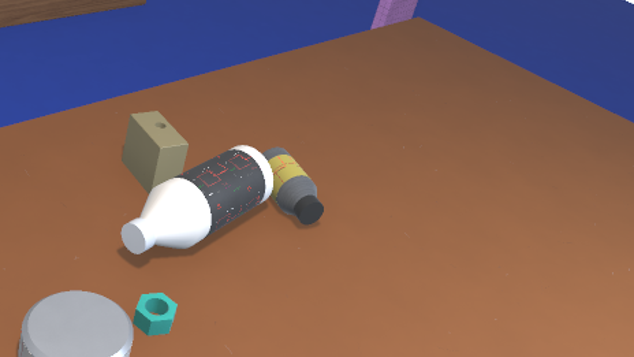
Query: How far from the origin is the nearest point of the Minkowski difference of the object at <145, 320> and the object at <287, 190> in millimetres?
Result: 197
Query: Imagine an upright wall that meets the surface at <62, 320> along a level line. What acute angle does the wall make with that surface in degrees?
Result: 90
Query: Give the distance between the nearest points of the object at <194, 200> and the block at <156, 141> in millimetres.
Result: 19
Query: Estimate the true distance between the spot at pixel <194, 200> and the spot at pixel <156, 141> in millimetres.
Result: 102
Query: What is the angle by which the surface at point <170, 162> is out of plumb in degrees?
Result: 0
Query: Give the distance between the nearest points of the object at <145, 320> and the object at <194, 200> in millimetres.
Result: 44
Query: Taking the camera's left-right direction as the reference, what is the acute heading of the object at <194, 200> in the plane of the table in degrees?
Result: 58
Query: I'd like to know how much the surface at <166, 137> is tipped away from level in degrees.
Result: 0
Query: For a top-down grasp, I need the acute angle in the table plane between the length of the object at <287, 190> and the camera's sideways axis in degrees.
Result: 59
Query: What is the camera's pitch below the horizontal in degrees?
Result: 31
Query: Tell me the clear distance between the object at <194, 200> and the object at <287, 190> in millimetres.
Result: 11
